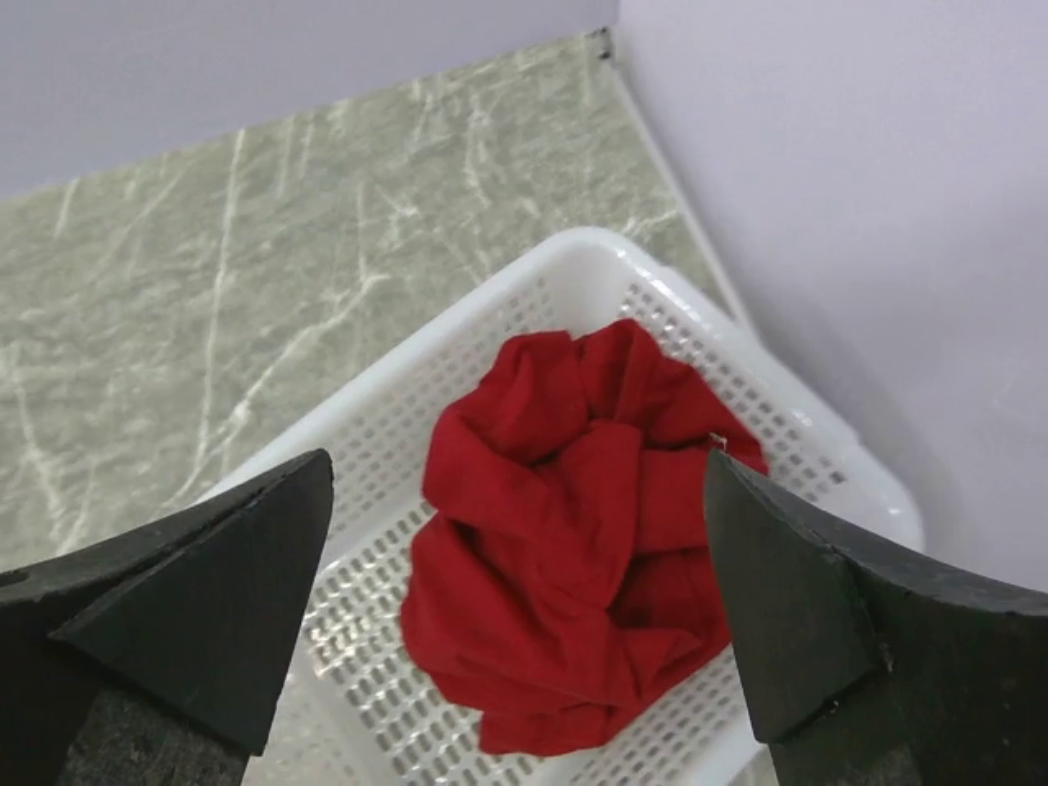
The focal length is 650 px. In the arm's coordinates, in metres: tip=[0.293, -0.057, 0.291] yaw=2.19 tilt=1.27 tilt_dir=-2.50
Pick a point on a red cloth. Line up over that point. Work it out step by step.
Red cloth: pixel (562, 605)
Where the gripper would land: (554, 567)
Gap right in the image ≈ 0.003 m
Gap up in the image ≈ -0.017 m
Image right, in the arm's axes = (cos(yaw), sin(yaw)) = (cos(2.19), sin(2.19)) = (-0.580, 0.814)
Image up, in the arm's axes = (-sin(yaw), cos(yaw)) = (-0.814, -0.580)
Move = gap right · image right + gap up · image up = 0.003 · (-0.580, 0.814) + (-0.017) · (-0.814, -0.580) = (0.012, 0.012) m
Target = tip + move = (0.293, -0.057) + (0.012, 0.012) = (0.305, -0.045) m
Length of the move = √(0.012² + 0.012²) = 0.017 m
Already lined up (within 0.02 m)? 0.017 < 0.02, so yes
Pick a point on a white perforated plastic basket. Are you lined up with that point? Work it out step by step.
White perforated plastic basket: pixel (362, 719)
Where the gripper would land: (554, 567)
Gap right in the image ≈ -0.124 m
Gap up in the image ≈ -0.077 m
Image right, in the arm's axes = (cos(yaw), sin(yaw)) = (cos(2.19), sin(2.19)) = (-0.580, 0.814)
Image up, in the arm's axes = (-sin(yaw), cos(yaw)) = (-0.814, -0.580)
Move = gap right · image right + gap up · image up = -0.124 · (-0.580, 0.814) + (-0.077) · (-0.814, -0.580) = (0.135, -0.056) m
Target = tip + move = (0.293, -0.057) + (0.135, -0.056) = (0.428, -0.113) m
Length of the move = √(0.135² + (-0.056)²) = 0.146 m
Lined up (within 0.02 m)? 0.146 ≥ 0.02, so no
